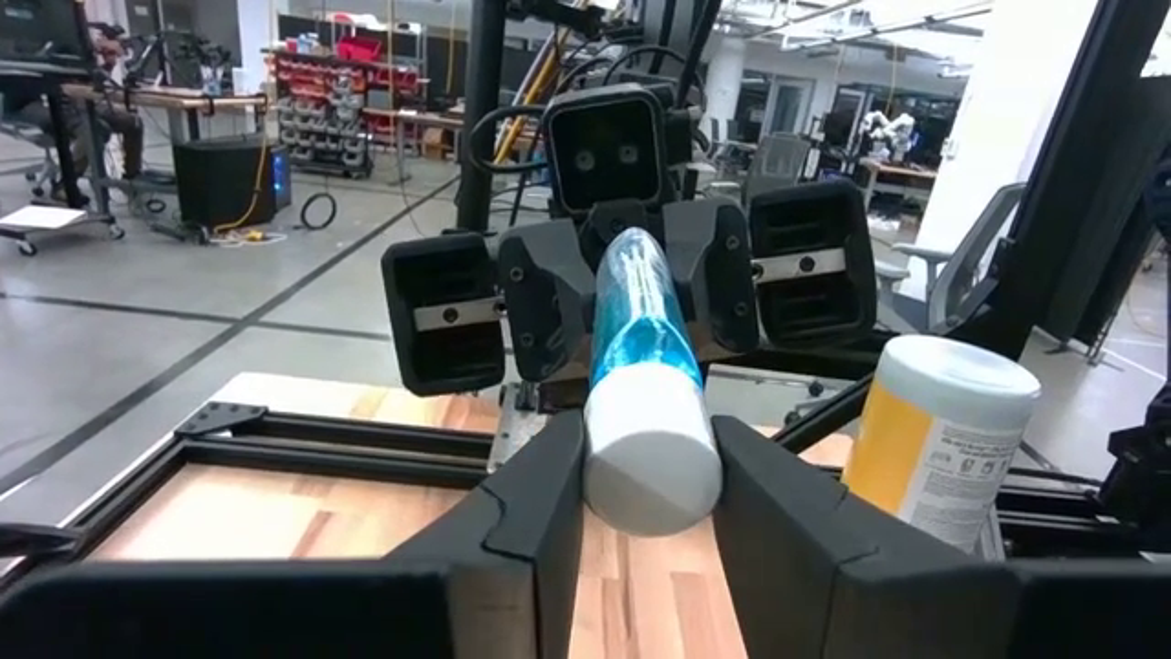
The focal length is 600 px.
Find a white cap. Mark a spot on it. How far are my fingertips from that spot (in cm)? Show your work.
Where the fingertips would meet: at (645, 438), depth ≈ 11.0 cm
White cap: at (652, 487), depth ≈ 9.2 cm
Ahead = object depth - fingertip depth = 9.2 - 11.0 = -1.8 cm
Right of the fingertips ≈ -0.1 cm
Down from the fingertips ≈ 0.5 cm
Total distance = sqrt(ahead^2 + right^2 + down^2) = sqrt((-1.8)^2 + (-0.1)^2 + 0.5^2) = 1.9 cm
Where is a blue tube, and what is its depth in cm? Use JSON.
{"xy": [641, 328], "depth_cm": 11.8}
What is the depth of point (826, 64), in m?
4.629
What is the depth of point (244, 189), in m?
3.752
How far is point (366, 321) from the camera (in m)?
2.930
